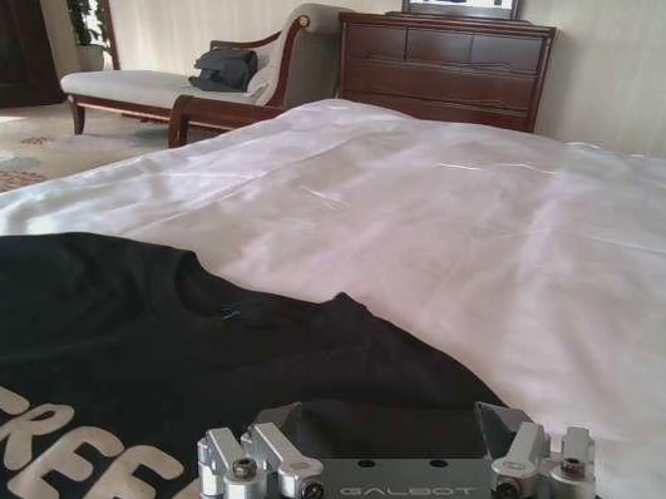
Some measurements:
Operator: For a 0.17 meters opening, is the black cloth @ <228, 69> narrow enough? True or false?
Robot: False
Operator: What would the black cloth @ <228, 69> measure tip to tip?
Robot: 0.37 meters
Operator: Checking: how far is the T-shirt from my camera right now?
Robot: 0.35 meters
